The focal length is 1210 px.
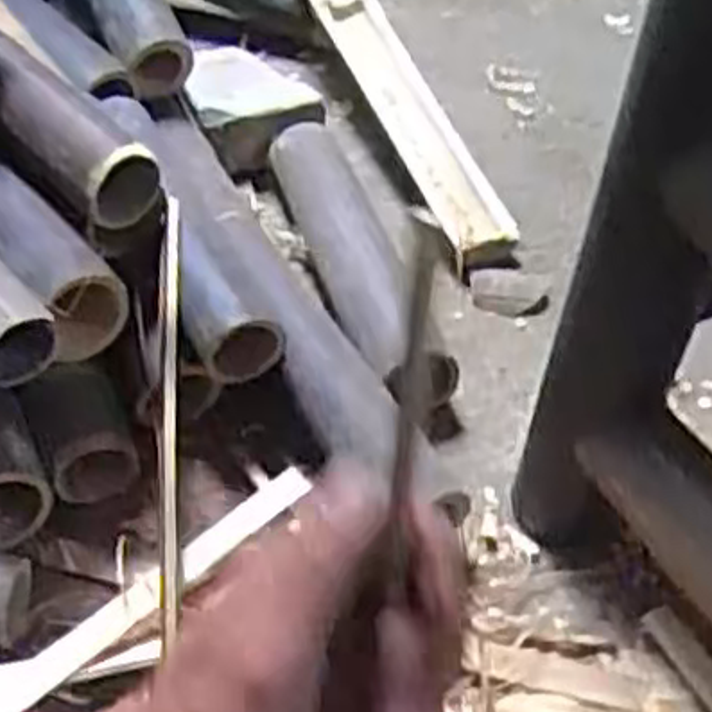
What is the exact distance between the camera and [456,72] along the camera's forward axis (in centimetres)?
127.1

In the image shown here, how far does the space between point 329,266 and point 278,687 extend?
683mm

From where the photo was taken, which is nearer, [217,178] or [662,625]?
[662,625]

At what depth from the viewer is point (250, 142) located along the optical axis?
42.11 inches

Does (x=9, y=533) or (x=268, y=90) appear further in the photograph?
(x=268, y=90)

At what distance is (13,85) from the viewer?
0.764 m

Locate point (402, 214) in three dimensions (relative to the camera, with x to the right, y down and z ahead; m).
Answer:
(0.041, -0.126, 1.080)

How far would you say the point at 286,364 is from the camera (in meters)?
0.840

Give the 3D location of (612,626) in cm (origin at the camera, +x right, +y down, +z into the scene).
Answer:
(16.6, 17.6, 79.4)

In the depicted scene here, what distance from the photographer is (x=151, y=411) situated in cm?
82.2

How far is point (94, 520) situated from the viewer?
800 mm

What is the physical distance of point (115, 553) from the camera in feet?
2.578

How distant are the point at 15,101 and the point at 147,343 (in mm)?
180

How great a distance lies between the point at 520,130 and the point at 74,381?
563mm

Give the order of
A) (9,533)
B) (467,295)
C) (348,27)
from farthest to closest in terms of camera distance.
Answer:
(348,27), (467,295), (9,533)

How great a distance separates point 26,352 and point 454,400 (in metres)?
0.377

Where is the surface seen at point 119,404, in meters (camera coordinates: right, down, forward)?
(-0.162, 0.033, 0.818)

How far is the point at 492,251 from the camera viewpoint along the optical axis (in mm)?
1038

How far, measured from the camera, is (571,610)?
812mm

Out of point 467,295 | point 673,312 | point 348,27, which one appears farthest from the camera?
point 348,27

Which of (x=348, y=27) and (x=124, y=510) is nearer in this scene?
(x=124, y=510)

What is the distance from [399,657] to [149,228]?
461 mm

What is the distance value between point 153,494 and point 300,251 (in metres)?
0.291
